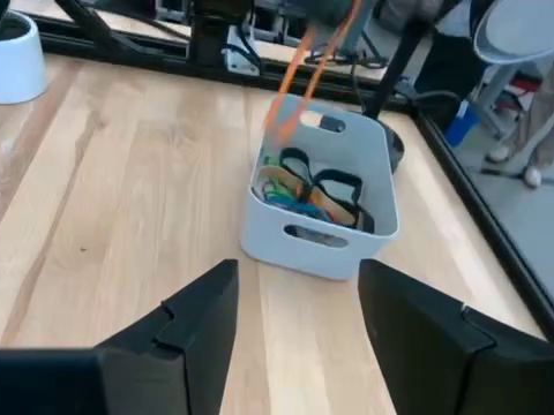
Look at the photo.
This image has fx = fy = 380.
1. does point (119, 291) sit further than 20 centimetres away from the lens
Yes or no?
yes
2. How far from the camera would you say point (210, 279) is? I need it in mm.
89 millimetres
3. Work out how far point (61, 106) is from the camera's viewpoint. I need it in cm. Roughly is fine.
45 centimetres
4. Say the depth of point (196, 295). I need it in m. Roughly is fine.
0.08 metres
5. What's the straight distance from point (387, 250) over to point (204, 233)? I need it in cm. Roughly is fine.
20 centimetres
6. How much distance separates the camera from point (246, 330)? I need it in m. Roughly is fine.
0.31 metres
